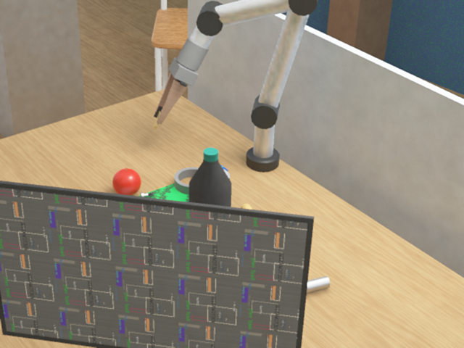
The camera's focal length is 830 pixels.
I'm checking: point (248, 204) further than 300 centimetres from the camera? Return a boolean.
False

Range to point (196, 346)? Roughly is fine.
Around 142 centimetres

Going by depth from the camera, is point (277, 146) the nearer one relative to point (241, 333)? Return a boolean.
False

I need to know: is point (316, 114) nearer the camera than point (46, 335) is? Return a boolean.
False

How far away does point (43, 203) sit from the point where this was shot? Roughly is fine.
Around 131 centimetres

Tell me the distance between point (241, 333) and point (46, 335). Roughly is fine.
Around 35 centimetres

